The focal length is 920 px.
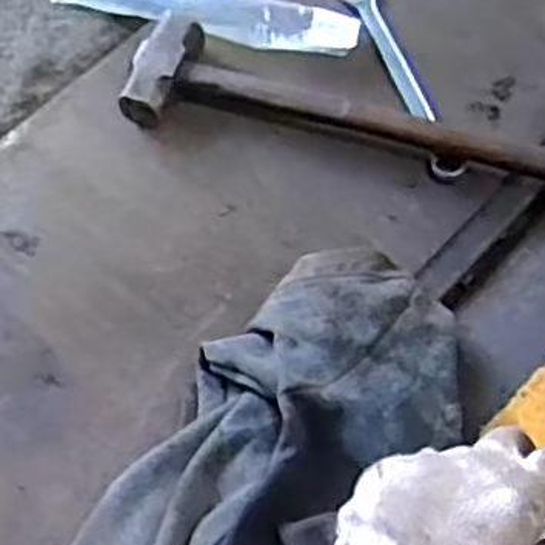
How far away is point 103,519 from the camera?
25.87 inches

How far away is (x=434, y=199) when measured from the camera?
2.566ft

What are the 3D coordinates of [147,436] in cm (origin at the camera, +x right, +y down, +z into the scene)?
(-9.4, 12.4, 69.9)

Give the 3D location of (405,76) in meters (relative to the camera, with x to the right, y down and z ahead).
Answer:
(0.121, -0.177, 0.844)

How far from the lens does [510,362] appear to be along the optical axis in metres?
0.69

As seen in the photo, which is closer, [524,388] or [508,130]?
[524,388]

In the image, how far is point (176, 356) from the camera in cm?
71.9

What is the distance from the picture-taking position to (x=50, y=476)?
69.2cm

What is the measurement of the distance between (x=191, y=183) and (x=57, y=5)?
23.6cm

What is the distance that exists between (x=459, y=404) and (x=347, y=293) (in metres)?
0.12

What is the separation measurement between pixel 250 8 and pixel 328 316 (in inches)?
13.23

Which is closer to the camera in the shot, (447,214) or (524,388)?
(524,388)

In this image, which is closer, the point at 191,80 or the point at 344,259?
the point at 344,259

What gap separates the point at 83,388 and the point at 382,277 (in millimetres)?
243

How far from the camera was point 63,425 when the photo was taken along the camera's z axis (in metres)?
0.71

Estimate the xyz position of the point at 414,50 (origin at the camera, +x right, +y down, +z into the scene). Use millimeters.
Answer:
(133, -206, 869)

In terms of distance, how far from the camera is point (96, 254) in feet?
2.56

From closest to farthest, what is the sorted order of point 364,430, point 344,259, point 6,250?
point 364,430, point 344,259, point 6,250

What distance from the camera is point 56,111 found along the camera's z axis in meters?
0.86

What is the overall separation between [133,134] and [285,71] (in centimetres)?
15.0

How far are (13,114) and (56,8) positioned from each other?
11.8 centimetres

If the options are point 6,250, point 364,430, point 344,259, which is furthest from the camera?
point 6,250

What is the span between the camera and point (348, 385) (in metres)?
0.64
